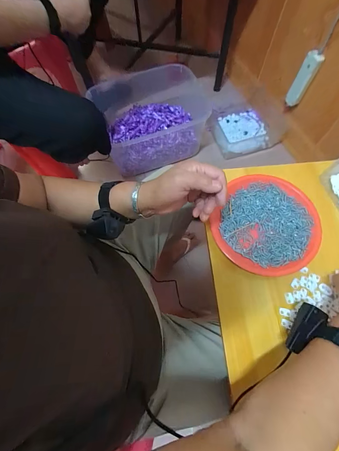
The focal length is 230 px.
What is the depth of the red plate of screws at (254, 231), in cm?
42.5
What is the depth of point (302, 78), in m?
0.853
